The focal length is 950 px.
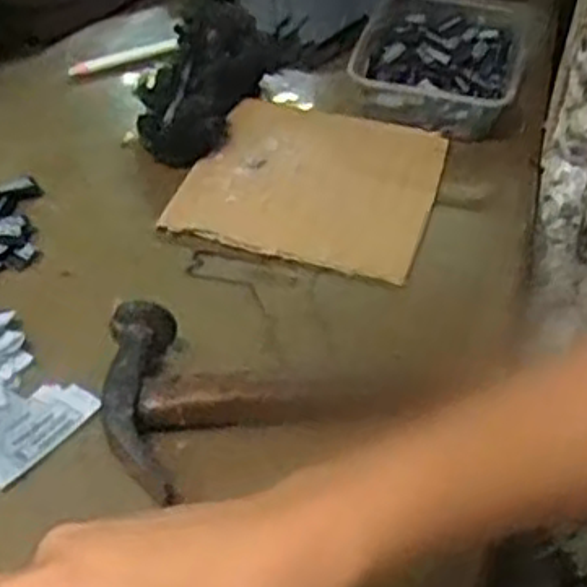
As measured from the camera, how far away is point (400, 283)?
0.55 m

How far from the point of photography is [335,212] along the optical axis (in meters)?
0.60

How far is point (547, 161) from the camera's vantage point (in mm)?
650

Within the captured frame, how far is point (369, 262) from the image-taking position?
562 millimetres

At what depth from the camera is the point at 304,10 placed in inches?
30.67

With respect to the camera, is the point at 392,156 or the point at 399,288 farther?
the point at 392,156

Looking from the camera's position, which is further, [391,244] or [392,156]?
[392,156]

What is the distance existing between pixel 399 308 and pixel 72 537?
0.29 meters

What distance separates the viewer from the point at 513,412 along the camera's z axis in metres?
0.34

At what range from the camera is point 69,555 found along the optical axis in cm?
26.9

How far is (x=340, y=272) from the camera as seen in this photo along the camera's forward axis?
21.99 inches

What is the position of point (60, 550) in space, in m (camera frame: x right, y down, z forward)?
(-0.066, 0.073, 0.273)

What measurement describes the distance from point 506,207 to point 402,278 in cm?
11.1

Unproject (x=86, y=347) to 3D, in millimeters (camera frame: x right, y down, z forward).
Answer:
(-105, 28, 495)

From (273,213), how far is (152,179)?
0.09 metres

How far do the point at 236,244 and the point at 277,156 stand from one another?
0.322 feet

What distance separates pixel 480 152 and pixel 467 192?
50 mm

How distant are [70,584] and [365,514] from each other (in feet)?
0.29

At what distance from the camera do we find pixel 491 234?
596 millimetres

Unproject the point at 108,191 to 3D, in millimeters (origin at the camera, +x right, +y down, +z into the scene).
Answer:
(-114, -63, 602)
